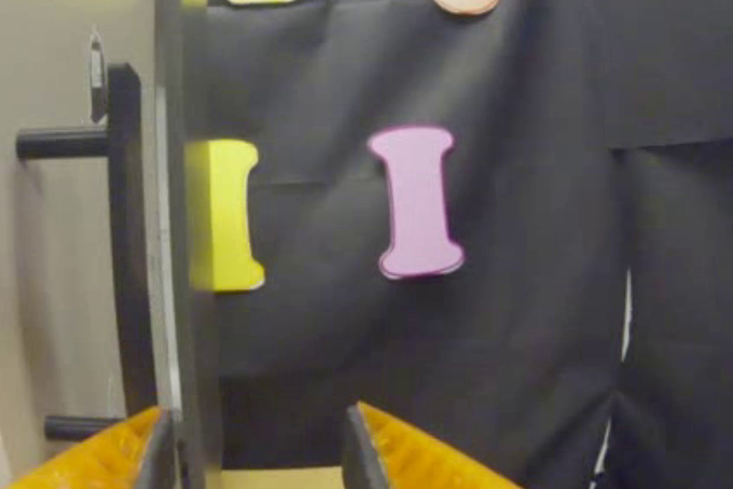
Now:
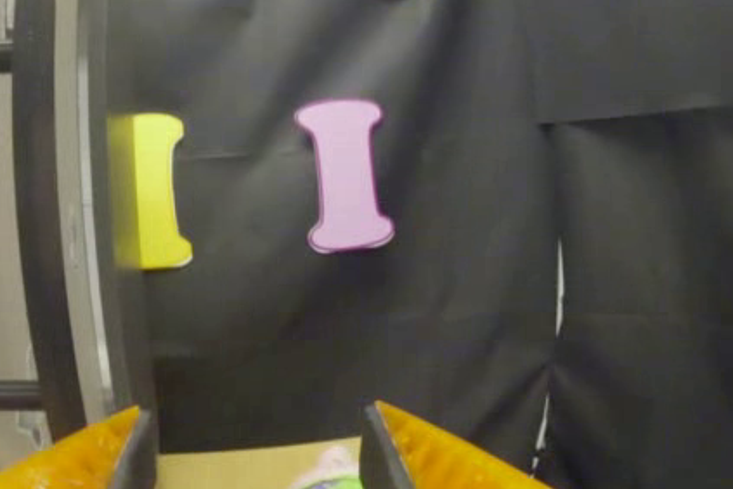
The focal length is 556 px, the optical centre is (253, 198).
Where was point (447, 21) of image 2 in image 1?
[518, 45]
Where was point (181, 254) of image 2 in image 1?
[253, 277]
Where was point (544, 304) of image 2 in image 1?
[611, 331]
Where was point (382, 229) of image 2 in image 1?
[452, 256]
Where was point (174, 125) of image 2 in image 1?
[248, 151]
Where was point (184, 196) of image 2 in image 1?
[257, 221]
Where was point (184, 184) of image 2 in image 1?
[258, 209]
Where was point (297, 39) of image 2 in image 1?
[369, 65]
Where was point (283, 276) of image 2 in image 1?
[353, 301]
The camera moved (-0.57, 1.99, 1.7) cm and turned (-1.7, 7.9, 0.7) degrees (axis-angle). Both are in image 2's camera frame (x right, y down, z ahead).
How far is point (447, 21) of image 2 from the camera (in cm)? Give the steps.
Match in image 1: (518, 45)
Lens distortion: too large to triangulate
Estimated depth ≈ 100.8 cm
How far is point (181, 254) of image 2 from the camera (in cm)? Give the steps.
Match in image 1: (253, 277)
Lens distortion: too large to triangulate
Estimated depth ≈ 102.1 cm
